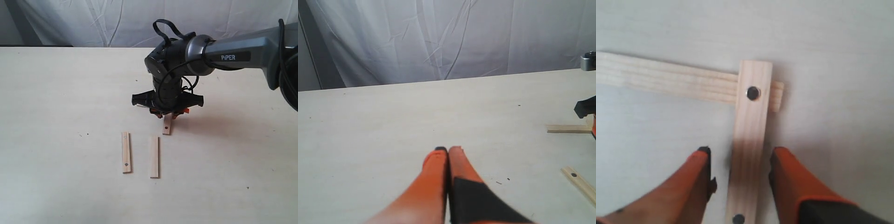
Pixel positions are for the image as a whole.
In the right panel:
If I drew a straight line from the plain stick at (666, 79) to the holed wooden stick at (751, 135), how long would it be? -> Approx. 5.4cm
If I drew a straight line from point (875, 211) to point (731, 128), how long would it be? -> Approx. 10.5cm
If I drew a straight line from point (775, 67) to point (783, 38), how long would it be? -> Approx. 1.7cm
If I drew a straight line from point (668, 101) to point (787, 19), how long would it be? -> Approx. 8.3cm
